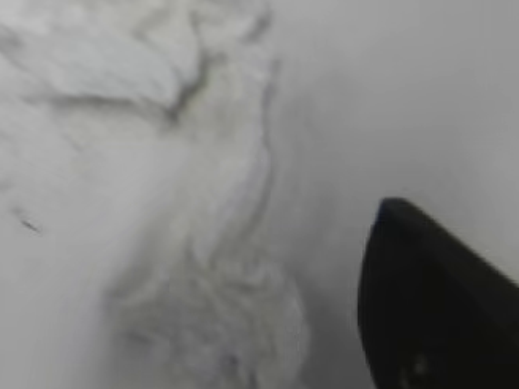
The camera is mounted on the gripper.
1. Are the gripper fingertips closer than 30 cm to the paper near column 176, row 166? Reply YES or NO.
YES
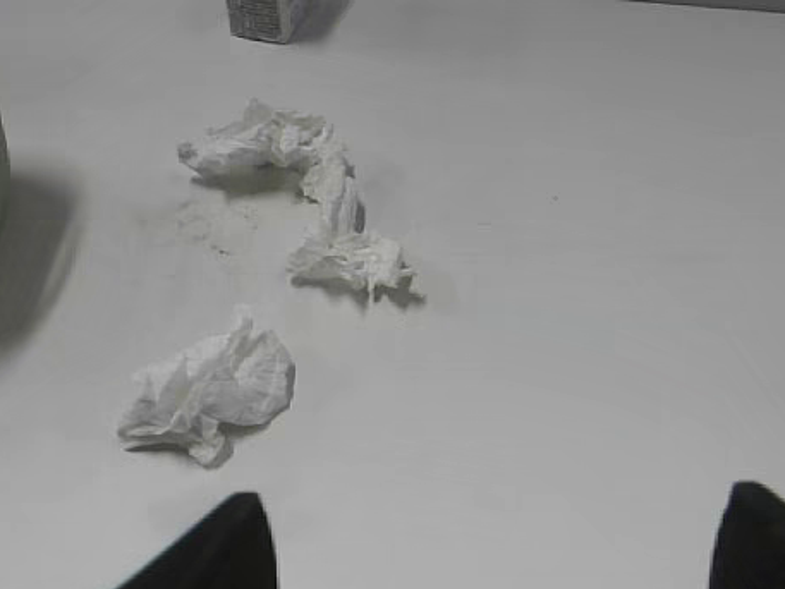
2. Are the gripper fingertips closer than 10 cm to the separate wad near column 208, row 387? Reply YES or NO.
NO
